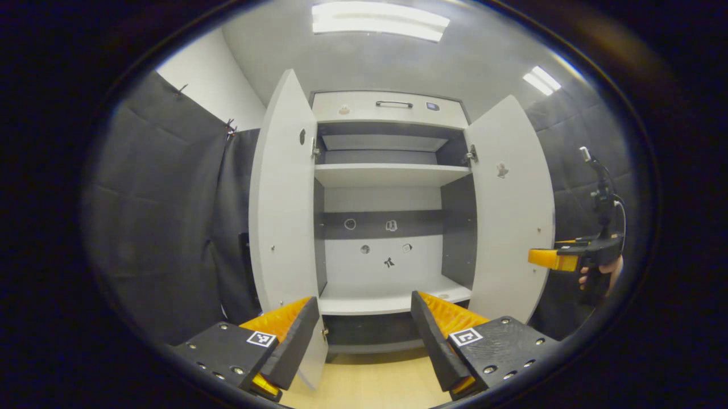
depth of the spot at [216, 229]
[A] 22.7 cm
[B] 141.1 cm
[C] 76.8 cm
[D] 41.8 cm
C
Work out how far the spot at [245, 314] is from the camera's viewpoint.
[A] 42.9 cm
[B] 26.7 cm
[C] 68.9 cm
C
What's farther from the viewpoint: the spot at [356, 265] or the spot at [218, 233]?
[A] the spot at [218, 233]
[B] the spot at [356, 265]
A
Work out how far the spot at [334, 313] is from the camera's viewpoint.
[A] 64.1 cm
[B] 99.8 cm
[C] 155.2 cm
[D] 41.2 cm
D
